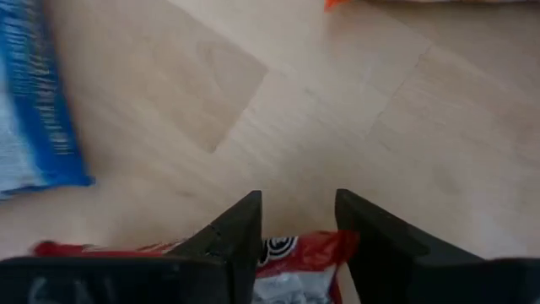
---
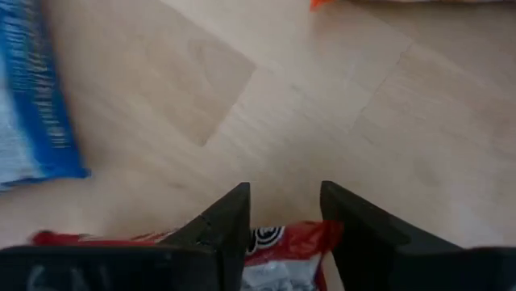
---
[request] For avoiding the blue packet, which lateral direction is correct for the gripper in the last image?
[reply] Right.
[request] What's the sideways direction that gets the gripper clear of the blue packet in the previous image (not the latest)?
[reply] Right.
